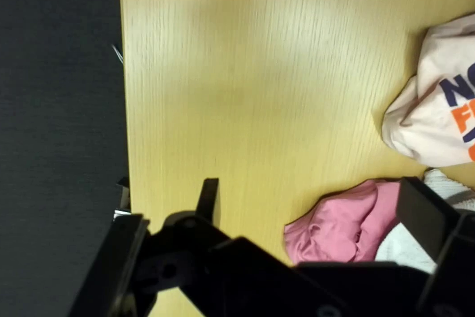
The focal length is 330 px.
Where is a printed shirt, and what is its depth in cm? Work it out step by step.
Location: (471, 102)
Edges: (459, 17), (459, 164)
Span in pixels = 164 - 17 = 147 px
Physical span ~ 19.0 cm
Distance from the camera = focal length * physical span / span in pixels = 330 * 19.0 / 147 = 42.7 cm
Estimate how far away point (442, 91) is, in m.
0.41
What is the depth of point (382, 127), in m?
0.47
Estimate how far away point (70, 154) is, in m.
1.36
